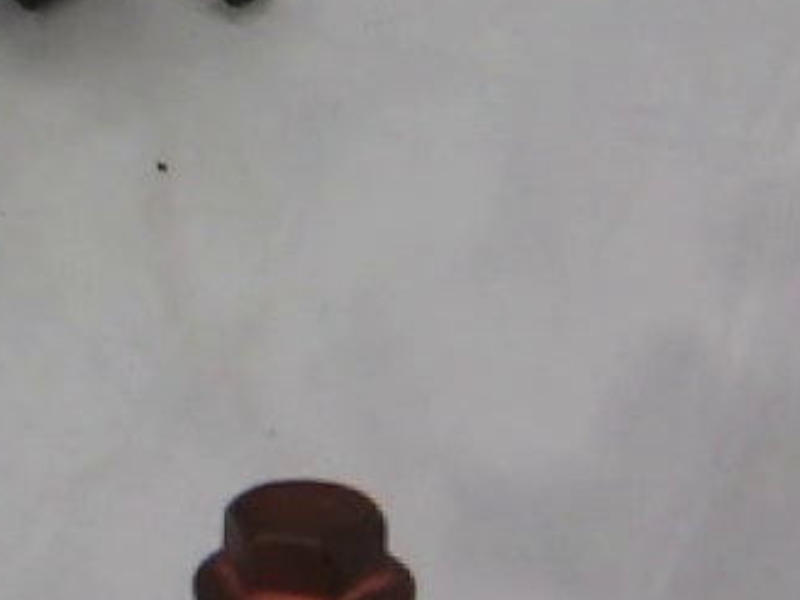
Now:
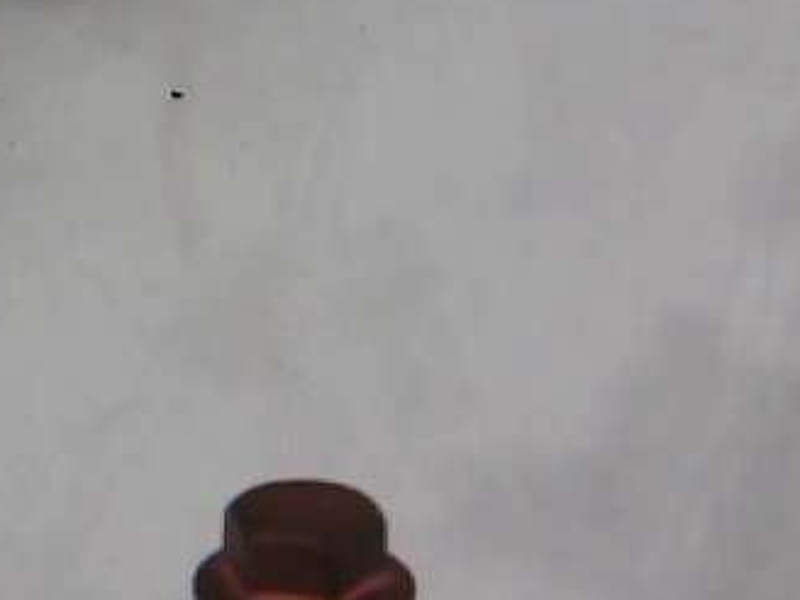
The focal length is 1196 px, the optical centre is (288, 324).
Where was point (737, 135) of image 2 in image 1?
[685, 212]
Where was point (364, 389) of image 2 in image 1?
[337, 447]
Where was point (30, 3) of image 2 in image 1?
[23, 79]
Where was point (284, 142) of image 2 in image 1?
[263, 213]
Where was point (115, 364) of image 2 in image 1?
[100, 422]
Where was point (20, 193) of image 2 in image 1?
[11, 258]
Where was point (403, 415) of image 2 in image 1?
[374, 473]
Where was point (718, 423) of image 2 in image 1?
[669, 481]
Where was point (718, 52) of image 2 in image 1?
[667, 135]
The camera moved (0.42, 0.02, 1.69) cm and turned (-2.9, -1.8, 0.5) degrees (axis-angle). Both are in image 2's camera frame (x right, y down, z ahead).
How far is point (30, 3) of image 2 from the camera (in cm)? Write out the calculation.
Match in image 1: (23, 79)
Lens distortion: small
Corrected for the turn = (23, 79) rotated by (2.9, 1.8, -0.5) degrees = (57, 19)
Disparity in x = 57 - 30 = 27 px
Pixels from centre = 57 - 288 = -231 px
Depth = (focal length * move right - pixels from centre * move ahead) / disparity = (1196 * 0.42 - (-231) * 1.69) / 27 = (502.32 - (-390.39)) / 27 = 892.71 / 27 = 33.1 cm
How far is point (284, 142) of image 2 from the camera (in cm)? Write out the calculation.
Match in image 1: (263, 213)
Lens distortion: small
Corrected for the turn = (263, 213) rotated by (2.9, 1.8, -0.5) degrees = (299, 152)
Disparity in x = 299 - 284 = 15 px
Pixels from centre = 299 - 288 = 11 px
Depth = (focal length * move right - pixels from centre * move ahead) / disparity = (1196 * 0.42 - 11 * 1.69) / 15 = (502.32 - 18.59) / 15 = 483.73 / 15 = 32.2 cm
